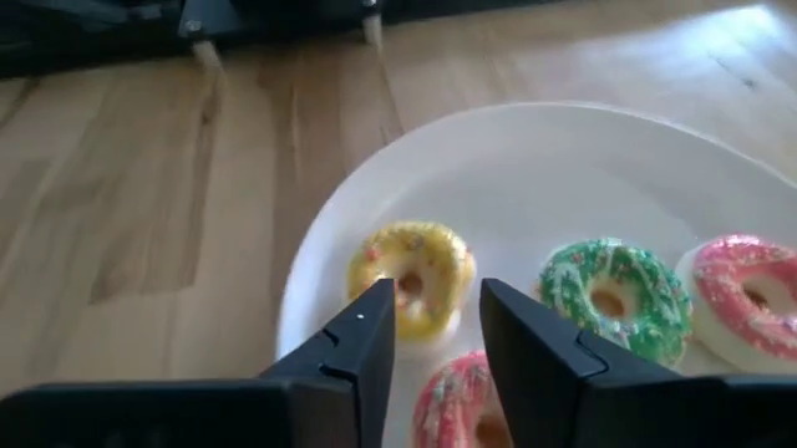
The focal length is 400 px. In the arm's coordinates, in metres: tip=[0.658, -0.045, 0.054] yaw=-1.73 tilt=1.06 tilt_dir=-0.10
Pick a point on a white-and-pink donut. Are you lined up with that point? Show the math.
White-and-pink donut: pixel (737, 273)
Spot straight below the gripper: (444, 338)
Gap right in the picture ~ 0.097 m
Gap up in the picture ~ 0.018 m
Picture right, in the arm's axes = (cos(yaw), sin(yaw)) = (cos(-1.73), sin(-1.73)) = (-0.159, -0.987)
Picture up, in the arm's axes = (-sin(yaw), cos(yaw)) = (0.987, -0.159)
Move = gap right * picture right + gap up * picture up = 0.097 * (-0.159, -0.987) + 0.018 * (0.987, -0.159) = (0.002, -0.099) m
Goal = tip + move = (0.658, -0.045) + (0.002, -0.099) = (0.660, -0.144) m
Length of the move = sqrt(0.002**2 + (-0.099)**2) = 0.099 m
Lined up (within 0.02 m)? 0.099 >= 0.02, so no
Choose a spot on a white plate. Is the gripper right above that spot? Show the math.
White plate: pixel (538, 176)
Spot straight below the gripper: (444, 338)
Gap right in the picture ~ 0.046 m
Gap up in the picture ~ 0.077 m
Picture right, in the arm's axes = (cos(yaw), sin(yaw)) = (cos(-1.73), sin(-1.73)) = (-0.159, -0.987)
Picture up, in the arm's axes = (-sin(yaw), cos(yaw)) = (0.987, -0.159)
Move = gap right * picture right + gap up * picture up = 0.046 * (-0.159, -0.987) + 0.077 * (0.987, -0.159) = (0.069, -0.058) m
Goal = tip + move = (0.658, -0.045) + (0.069, -0.058) = (0.727, -0.103) m
Length of the move = sqrt(0.069**2 + (-0.058)**2) = 0.090 m
Lined up (within 0.02 m)? 0.090 >= 0.02, so no
